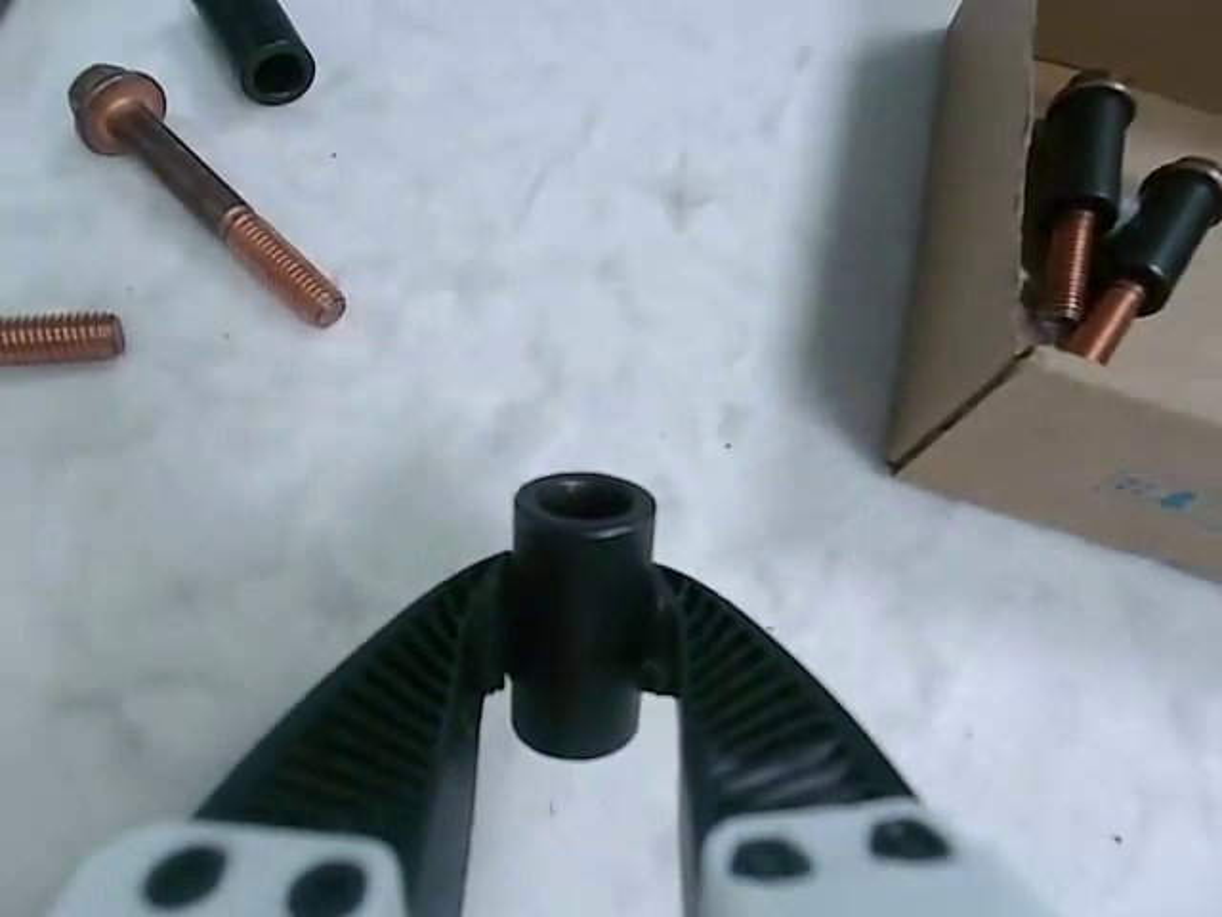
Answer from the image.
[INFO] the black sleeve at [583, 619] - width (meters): 0.023
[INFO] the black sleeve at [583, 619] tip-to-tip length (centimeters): 4.0
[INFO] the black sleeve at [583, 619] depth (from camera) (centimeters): 11.4
